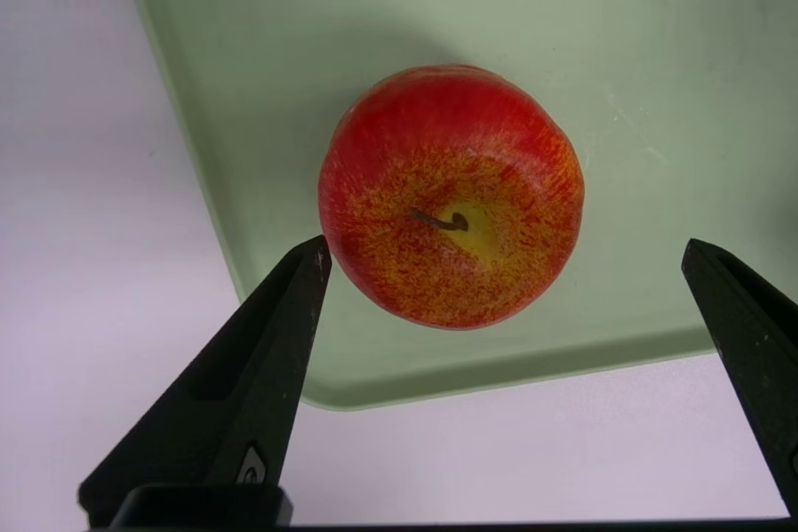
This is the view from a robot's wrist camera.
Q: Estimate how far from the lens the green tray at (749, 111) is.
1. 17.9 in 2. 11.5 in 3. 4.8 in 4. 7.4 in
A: 4
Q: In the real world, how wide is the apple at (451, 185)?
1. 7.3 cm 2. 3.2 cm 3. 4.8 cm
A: 1
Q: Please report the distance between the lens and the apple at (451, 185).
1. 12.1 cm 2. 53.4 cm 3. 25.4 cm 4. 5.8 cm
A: 1
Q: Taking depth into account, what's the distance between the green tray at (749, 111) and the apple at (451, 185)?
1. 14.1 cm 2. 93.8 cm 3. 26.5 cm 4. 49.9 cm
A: 1
